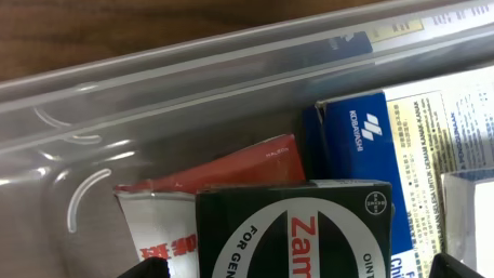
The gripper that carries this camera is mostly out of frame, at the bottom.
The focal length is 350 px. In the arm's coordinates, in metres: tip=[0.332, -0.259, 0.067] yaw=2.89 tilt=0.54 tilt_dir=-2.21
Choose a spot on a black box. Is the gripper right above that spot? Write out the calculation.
Black box: pixel (294, 239)
Spot straight below the gripper: (277, 259)
Offset right in the picture ≈ 0.006 m
Offset up in the picture ≈ 0.006 m
Picture right, in the arm's axes = (cos(yaw), sin(yaw)) = (cos(2.89), sin(2.89)) = (-0.969, 0.249)
Picture up, in the arm's axes = (-sin(yaw), cos(yaw)) = (-0.249, -0.969)
Move = offset right × picture right + offset up × picture up = 0.006 × (-0.969, 0.249) + 0.006 × (-0.249, -0.969) = (-0.007, -0.004) m
New position = tip + move = (0.332, -0.259) + (-0.007, -0.004) = (0.325, -0.263) m
Distance to move = √((-0.007)² + (-0.004)²) = 0.008 m
Lined up (within 0.02 m)? 0.008 < 0.02, so yes
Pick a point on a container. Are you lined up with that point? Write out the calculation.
Container: pixel (64, 133)
Spot straight below the gripper: (277, 259)
Offset right in the picture ≈ -0.084 m
Offset up in the picture ≈ 0.042 m
Picture right, in the arm's axes = (cos(yaw), sin(yaw)) = (cos(2.89), sin(2.89)) = (-0.969, 0.249)
Picture up, in the arm's axes = (-sin(yaw), cos(yaw)) = (-0.249, -0.969)
Move = offset right × picture right + offset up × picture up = -0.084 × (-0.969, 0.249) + 0.042 × (-0.249, -0.969) = (0.071, -0.062) m
New position = tip + move = (0.332, -0.259) + (0.071, -0.062) = (0.403, -0.321) m
Distance to move = √(0.071² + (-0.062)²) = 0.094 m
Lined up (within 0.02 m)? 0.094 ≥ 0.02, so no
